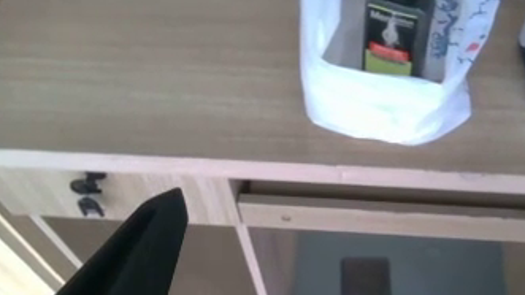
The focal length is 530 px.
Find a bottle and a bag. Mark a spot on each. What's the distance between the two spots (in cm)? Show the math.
Bottle: at (402, 2), depth ≈ 49.2 cm
Bag: at (394, 110), depth ≈ 47.1 cm
Difference across the image ≈ 10.7 cm
Depth difference = 49.2 - 47.1 = 2.1 cm
Total distance = sqrt(difference across the image^2 + depth difference^2) = sqrt(10.7^2 + 2.1^2) = 10.9 cm
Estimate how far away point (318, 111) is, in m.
0.497
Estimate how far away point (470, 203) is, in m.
0.615
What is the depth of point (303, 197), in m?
0.611
